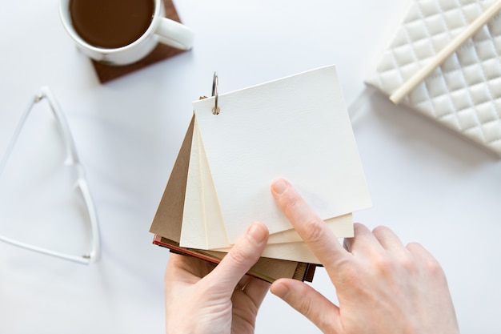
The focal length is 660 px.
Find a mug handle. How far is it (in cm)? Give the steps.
Location: (174, 34)
Edge pixels: (157, 26), (192, 42)
Span in the image = sqrt((192 - 157)^2 + (42 - 26)^2) = 38 px
Actual span ≈ 2.9 cm
Distance from the camera = focal length * actual span / span in the image = 660 * 2.9 / 38 = 50.4 cm
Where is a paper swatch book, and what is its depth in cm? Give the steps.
Location: (267, 154)
Edge pixels: (158, 235), (346, 110)
Span in the image = sqrt((346 - 158)^2 + (235 - 110)^2) = 226 px
Actual span ≈ 15.4 cm
Distance from the camera = focal length * actual span / span in the image = 660 * 15.4 / 226 = 45.0 cm
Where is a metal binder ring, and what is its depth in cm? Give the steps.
Location: (215, 94)
Edge pixels: (214, 72), (215, 114)
Span in the image = sqrt((215 - 214)^2 + (114 - 72)^2) = 42 px
Actual span ≈ 2.8 cm
Distance from the camera = focal length * actual span / span in the image = 660 * 2.8 / 42 = 44.0 cm
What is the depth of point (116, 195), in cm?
55.6
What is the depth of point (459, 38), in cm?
53.4
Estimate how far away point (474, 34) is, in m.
0.538
